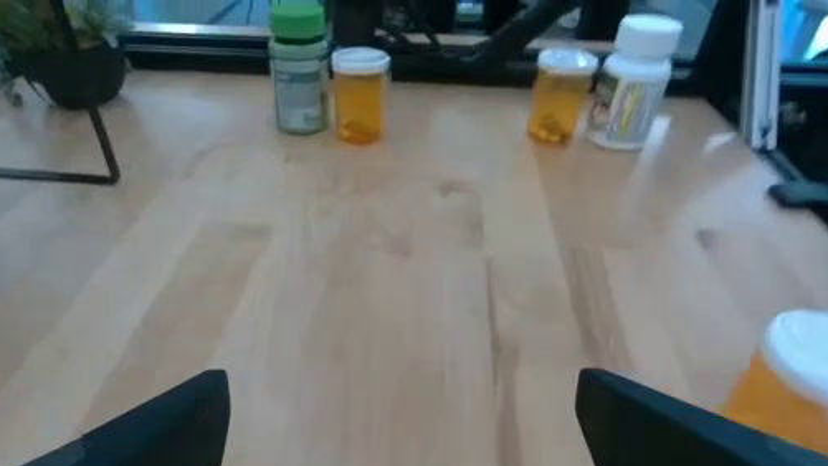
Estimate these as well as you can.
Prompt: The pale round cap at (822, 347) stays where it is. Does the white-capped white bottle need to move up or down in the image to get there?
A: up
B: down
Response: B

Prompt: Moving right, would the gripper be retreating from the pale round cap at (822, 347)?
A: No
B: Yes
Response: A

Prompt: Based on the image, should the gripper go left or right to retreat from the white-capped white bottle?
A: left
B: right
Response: A

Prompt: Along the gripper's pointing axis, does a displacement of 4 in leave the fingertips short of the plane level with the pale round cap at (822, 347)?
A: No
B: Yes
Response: A

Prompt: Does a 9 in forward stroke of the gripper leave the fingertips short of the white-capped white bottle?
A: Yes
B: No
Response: A

